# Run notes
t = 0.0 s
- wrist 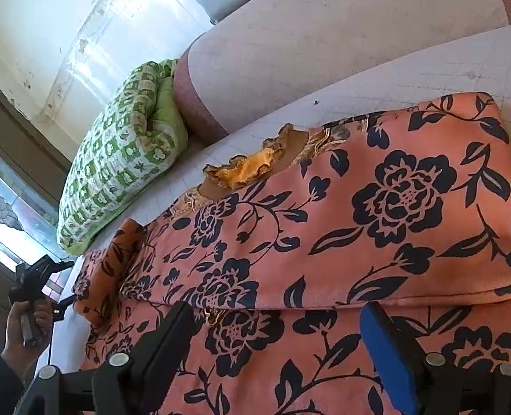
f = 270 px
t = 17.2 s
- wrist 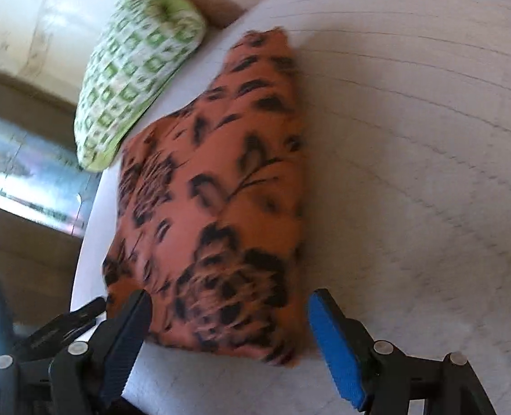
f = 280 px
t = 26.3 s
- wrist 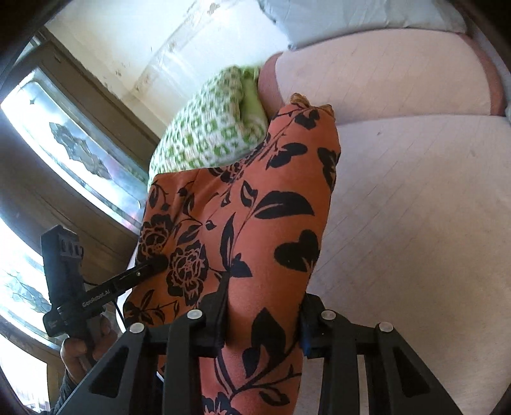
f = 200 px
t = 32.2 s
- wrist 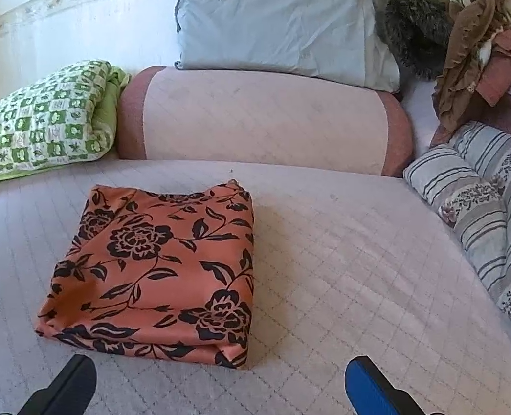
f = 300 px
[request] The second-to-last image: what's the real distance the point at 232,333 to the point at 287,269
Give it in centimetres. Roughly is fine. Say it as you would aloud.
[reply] Four centimetres
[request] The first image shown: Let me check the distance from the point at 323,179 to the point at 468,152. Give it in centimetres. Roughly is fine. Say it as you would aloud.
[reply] Eleven centimetres
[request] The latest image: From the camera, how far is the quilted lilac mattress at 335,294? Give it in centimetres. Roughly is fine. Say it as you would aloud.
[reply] Thirty-seven centimetres
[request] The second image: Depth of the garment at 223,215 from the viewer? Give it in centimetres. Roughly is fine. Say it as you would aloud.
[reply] Fifteen centimetres
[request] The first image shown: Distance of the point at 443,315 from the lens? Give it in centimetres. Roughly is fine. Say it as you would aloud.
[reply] Ten centimetres
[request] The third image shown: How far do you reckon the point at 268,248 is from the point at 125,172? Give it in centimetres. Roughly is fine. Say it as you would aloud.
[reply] One hundred twenty-five centimetres
